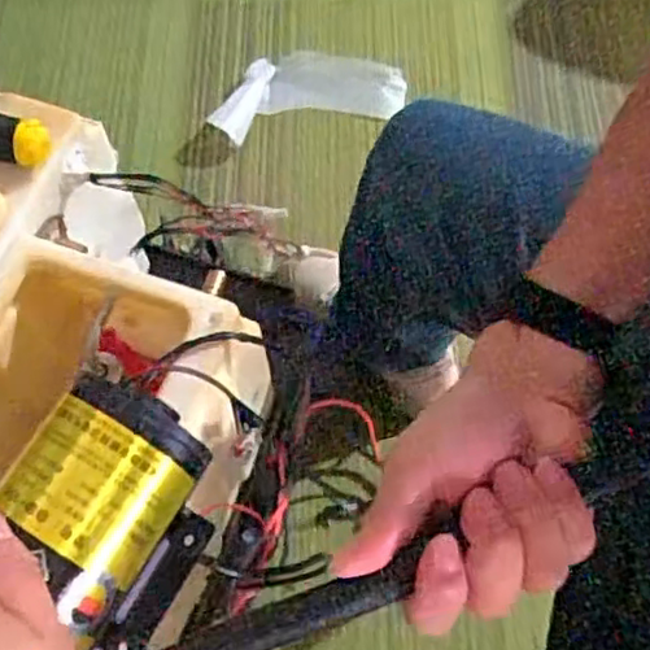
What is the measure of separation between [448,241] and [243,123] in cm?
67.4

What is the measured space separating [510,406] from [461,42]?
142.1 centimetres

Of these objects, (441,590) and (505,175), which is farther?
(505,175)

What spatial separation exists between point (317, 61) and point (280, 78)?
2.47 inches

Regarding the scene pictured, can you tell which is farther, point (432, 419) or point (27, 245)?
point (27, 245)

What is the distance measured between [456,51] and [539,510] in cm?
145.7

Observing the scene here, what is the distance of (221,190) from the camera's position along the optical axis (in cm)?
122.1

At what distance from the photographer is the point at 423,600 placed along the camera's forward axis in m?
0.344

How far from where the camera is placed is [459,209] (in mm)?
596

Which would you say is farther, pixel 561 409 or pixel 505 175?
pixel 505 175

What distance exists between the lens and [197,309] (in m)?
0.455

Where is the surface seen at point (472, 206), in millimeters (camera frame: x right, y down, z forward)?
(107, -86, 594)

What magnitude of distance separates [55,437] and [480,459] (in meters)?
0.184

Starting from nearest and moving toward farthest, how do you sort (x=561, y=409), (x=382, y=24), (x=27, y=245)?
(x=561, y=409) → (x=27, y=245) → (x=382, y=24)

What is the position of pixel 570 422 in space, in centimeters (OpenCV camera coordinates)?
(11.1, 4.4, 37.6)

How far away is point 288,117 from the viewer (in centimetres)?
122.8

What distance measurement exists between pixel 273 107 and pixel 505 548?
1002 millimetres

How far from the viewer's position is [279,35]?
1478mm

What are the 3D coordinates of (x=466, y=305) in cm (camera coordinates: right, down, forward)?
(10.7, -1.5, 62.1)

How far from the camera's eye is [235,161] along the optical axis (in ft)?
3.999

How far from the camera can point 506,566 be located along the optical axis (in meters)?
0.339

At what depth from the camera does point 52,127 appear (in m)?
0.505

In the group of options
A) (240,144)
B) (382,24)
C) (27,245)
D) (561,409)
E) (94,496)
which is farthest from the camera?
(382,24)
